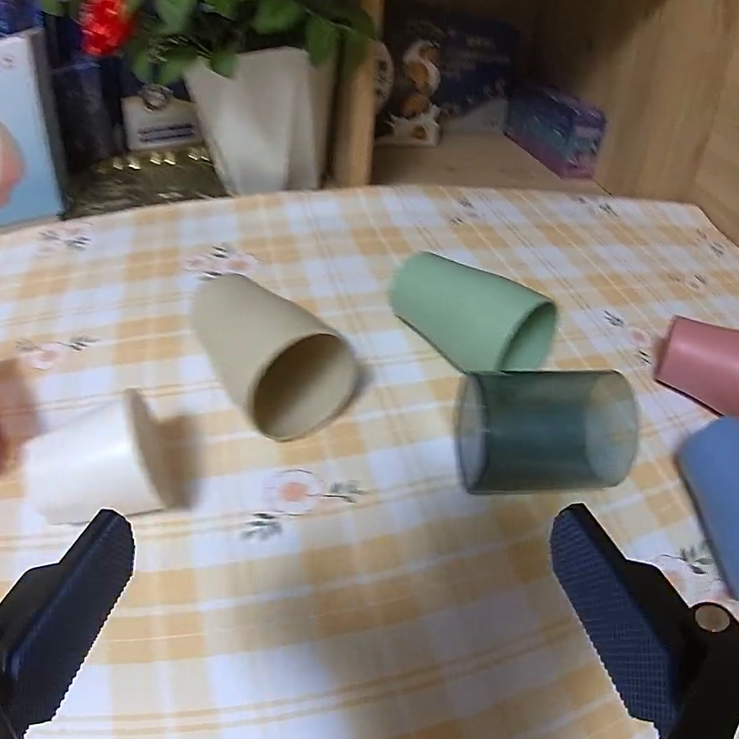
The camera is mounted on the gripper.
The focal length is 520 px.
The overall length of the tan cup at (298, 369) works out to 11.7 centimetres.
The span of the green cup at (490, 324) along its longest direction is 11.9 centimetres.
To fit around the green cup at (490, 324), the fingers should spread 6.4 centimetres.
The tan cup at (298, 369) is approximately 6.3 centimetres in width.
